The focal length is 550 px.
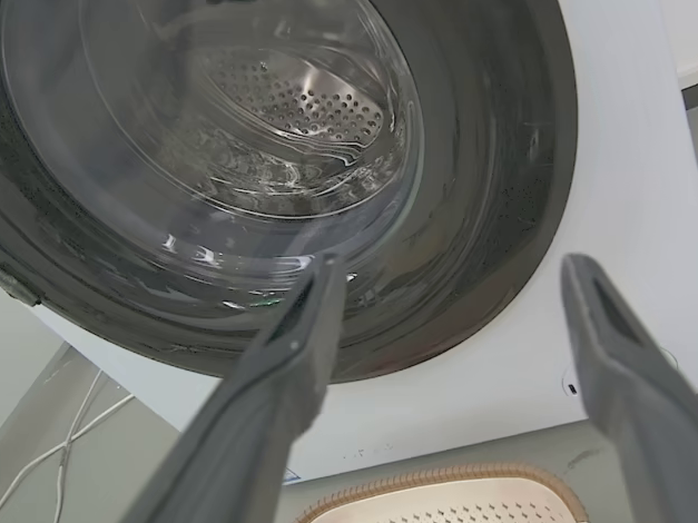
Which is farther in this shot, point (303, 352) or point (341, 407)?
point (341, 407)

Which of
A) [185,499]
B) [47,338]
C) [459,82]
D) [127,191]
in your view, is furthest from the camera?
[47,338]

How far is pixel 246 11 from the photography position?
0.385 metres

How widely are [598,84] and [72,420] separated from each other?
1304 millimetres

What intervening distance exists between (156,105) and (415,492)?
40.1 cm

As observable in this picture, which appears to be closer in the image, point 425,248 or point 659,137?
point 659,137

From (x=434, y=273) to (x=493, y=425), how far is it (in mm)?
263

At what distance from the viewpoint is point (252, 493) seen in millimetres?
75

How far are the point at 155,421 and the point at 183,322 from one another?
2.197ft

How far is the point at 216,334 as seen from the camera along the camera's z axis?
0.519 m

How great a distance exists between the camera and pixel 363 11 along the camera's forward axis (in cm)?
33.5

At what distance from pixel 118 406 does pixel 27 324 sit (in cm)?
34.0

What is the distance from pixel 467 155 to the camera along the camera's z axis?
35.5 cm

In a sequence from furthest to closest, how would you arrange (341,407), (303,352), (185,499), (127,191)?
1. (341,407)
2. (127,191)
3. (303,352)
4. (185,499)

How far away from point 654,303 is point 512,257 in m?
0.164

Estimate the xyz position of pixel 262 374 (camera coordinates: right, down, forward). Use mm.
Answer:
(-13, 17, 87)

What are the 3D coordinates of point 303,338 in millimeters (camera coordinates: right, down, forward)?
(-7, 13, 93)

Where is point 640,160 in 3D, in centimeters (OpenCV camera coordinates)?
(20.6, -7.2, 35.8)

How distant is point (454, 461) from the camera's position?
2.124 ft

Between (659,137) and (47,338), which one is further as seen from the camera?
(47,338)

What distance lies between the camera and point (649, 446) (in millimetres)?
69

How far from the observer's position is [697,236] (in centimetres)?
39.2

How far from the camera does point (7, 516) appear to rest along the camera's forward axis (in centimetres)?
114.3
